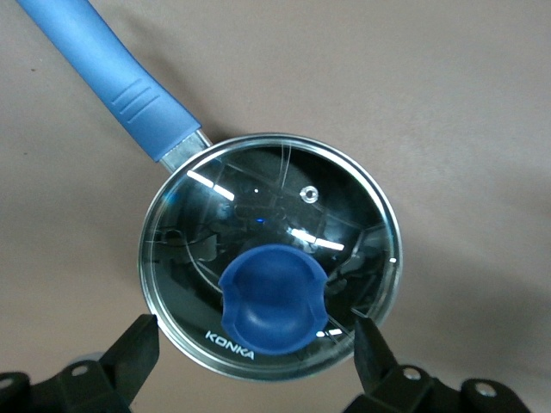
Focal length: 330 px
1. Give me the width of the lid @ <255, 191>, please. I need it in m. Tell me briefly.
Around 0.170 metres, I'd say.
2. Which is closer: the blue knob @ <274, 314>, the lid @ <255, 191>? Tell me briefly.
The blue knob, by the look of it.
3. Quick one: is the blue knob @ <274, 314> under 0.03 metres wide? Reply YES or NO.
NO
